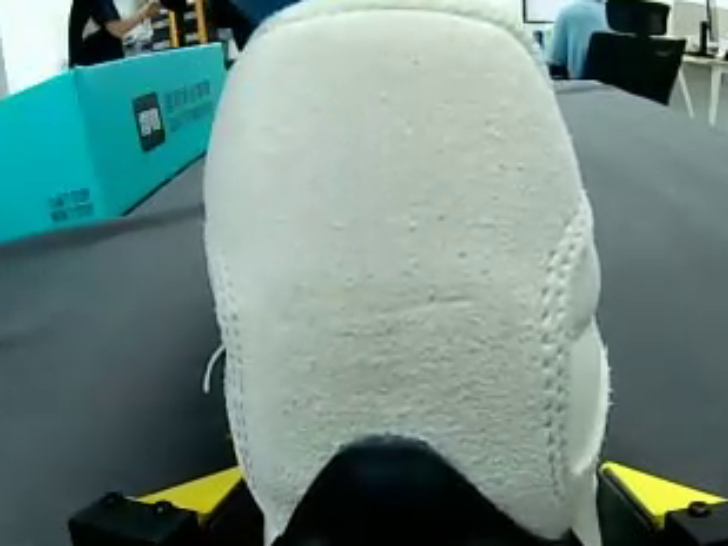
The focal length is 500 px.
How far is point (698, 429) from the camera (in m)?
0.140
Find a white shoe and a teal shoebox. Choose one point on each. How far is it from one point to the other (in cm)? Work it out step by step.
White shoe: pixel (404, 267), depth ≈ 6.8 cm
Teal shoebox: pixel (78, 144), depth ≈ 32.1 cm
Offset in the image plane ≈ 30.9 cm
Depth offset = 32.1 - 6.8 = 25.3 cm
Straight-line distance = sqrt(offset in the image plane^2 + depth offset^2) = sqrt(30.9^2 + 25.3^2) = 39.9 cm
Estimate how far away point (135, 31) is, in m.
2.578
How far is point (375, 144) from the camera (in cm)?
6.8
